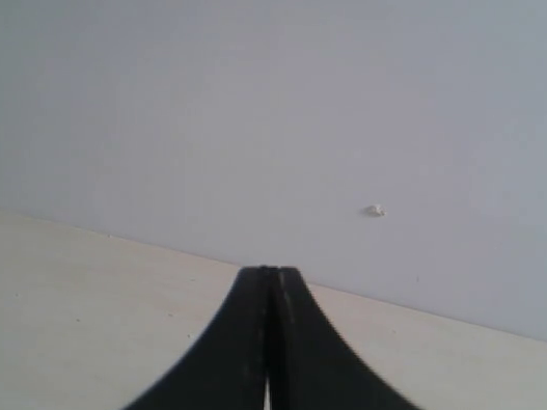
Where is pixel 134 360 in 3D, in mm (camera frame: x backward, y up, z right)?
(-488, -144, -129)

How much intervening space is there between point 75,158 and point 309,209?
313 millimetres

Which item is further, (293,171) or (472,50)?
(293,171)

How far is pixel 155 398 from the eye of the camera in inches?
2.72

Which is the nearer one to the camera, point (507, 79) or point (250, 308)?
point (250, 308)

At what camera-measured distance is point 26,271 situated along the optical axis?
586mm

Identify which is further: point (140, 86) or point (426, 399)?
point (140, 86)

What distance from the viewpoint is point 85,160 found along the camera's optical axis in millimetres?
664

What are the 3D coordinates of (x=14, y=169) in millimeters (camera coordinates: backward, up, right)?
(-677, 47, -344)

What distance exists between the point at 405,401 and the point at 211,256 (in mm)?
652

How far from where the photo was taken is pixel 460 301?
71.3cm

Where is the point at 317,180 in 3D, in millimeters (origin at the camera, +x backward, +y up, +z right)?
(-652, 32, 56)

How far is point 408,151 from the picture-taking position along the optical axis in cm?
62.6

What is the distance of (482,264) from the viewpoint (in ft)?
2.251

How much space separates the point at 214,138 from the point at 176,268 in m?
0.177

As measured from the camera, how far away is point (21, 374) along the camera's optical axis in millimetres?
440

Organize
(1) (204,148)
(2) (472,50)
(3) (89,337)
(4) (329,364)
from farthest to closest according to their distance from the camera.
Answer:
(1) (204,148) → (2) (472,50) → (3) (89,337) → (4) (329,364)

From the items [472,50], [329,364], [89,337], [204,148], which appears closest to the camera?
[329,364]

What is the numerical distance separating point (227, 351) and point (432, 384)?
54.2cm

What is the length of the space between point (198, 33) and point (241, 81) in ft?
0.241

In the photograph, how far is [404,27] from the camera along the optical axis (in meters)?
0.564

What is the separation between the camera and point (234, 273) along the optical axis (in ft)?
2.282

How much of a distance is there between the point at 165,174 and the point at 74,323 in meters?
0.221
